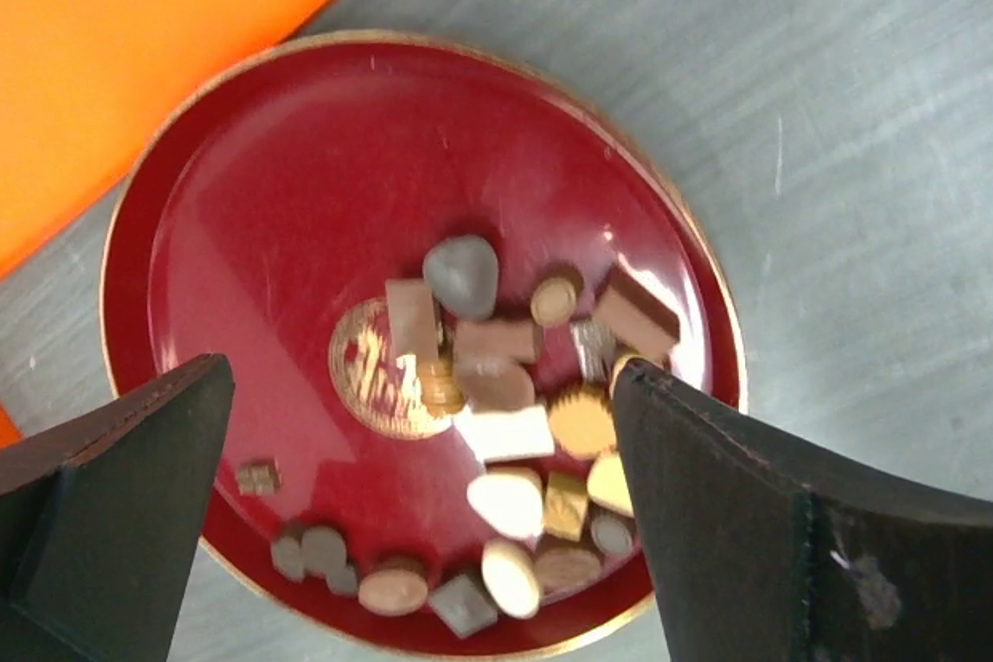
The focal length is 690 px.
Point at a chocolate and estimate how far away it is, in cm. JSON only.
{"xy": [634, 314], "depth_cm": 26.8}
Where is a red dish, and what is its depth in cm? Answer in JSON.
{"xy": [374, 143], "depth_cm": 30.0}
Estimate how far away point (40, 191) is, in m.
0.366
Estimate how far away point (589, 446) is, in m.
0.293
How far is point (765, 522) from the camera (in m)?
0.082
